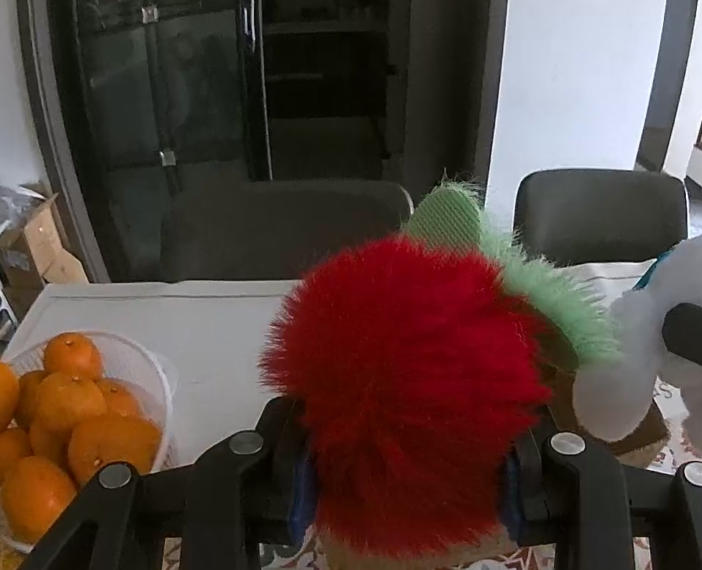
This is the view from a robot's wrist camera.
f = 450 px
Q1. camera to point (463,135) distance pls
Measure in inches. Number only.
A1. 58.3

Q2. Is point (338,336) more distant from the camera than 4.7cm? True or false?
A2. True

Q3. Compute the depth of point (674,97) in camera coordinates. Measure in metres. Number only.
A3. 2.248

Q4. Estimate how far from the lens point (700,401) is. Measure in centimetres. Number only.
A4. 13.4

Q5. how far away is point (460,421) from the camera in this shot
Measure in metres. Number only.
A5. 0.082

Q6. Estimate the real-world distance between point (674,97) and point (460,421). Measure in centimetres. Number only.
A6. 327.9

